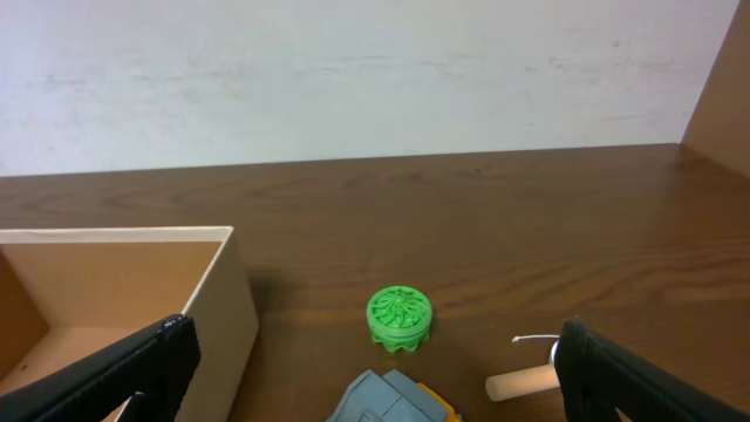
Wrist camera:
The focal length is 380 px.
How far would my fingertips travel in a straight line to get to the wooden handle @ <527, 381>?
20.5 centimeters
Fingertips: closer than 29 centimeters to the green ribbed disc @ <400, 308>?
yes
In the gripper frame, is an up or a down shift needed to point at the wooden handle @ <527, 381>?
down
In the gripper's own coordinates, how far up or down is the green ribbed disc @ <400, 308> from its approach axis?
12.3 centimeters down
